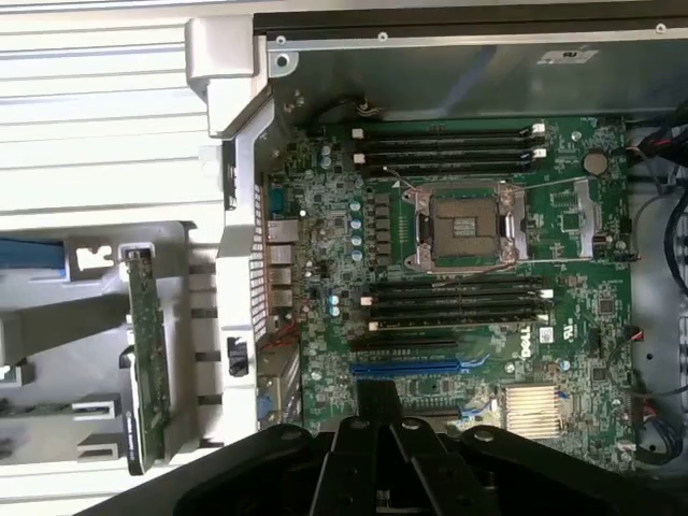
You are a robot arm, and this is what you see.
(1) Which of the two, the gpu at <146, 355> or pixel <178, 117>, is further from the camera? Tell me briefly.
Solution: Pixel <178, 117>.
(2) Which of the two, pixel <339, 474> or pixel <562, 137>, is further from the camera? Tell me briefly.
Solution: Pixel <562, 137>.
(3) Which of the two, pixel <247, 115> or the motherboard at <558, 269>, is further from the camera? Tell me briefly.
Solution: The motherboard at <558, 269>.
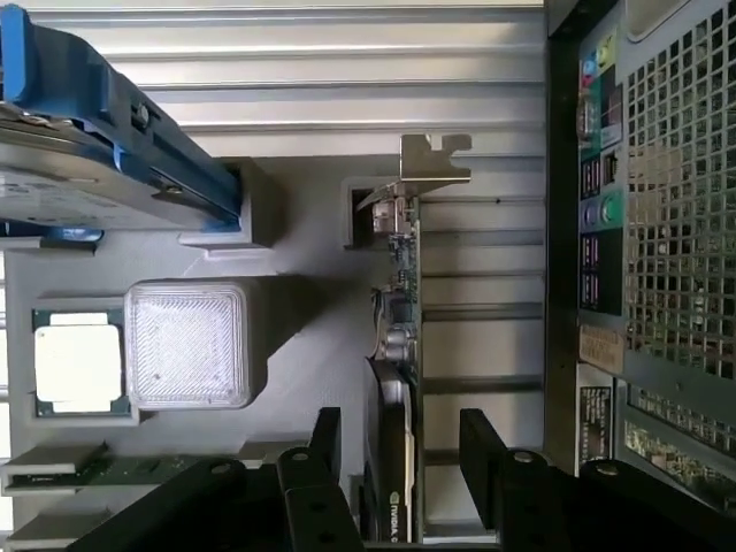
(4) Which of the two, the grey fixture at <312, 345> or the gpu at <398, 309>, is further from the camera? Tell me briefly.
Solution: The grey fixture.
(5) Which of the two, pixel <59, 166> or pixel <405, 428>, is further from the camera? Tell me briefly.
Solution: Pixel <405, 428>.
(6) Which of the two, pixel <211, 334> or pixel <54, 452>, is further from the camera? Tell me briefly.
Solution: Pixel <54, 452>.
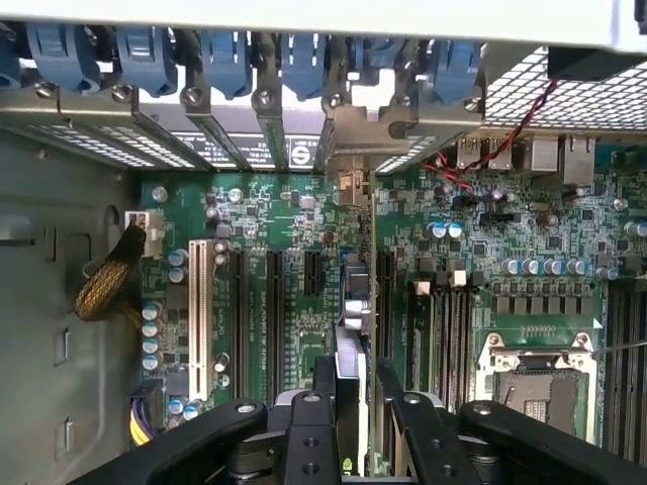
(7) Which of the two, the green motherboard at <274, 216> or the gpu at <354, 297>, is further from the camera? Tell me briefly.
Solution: The green motherboard.
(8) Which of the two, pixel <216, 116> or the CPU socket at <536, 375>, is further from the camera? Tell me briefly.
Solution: The CPU socket at <536, 375>.
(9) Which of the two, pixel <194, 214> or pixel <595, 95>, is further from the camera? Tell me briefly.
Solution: Pixel <194, 214>.
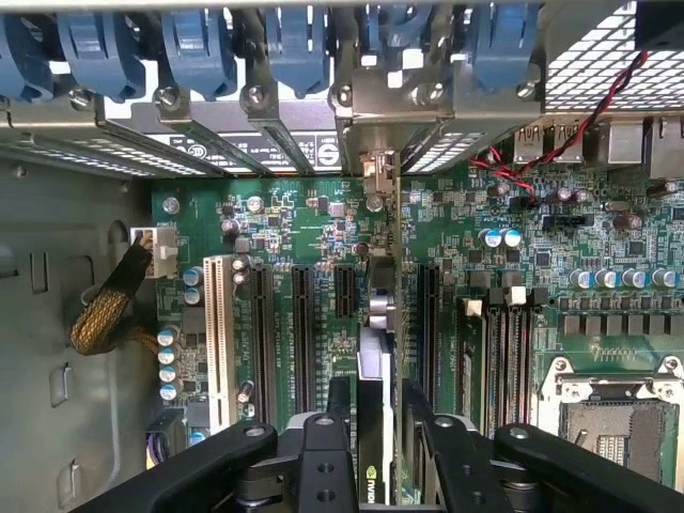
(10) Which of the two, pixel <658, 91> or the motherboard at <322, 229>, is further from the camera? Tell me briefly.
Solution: The motherboard at <322, 229>.
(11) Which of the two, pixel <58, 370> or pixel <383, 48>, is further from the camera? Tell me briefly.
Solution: Pixel <58, 370>.
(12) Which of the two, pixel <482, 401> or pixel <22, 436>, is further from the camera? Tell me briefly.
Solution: Pixel <482, 401>.
